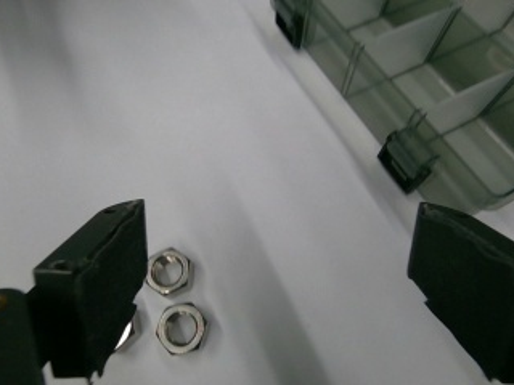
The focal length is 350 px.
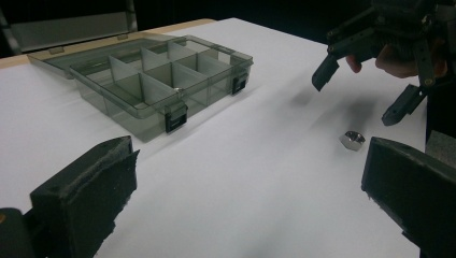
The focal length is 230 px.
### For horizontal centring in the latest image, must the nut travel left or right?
left

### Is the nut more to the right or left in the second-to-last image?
left

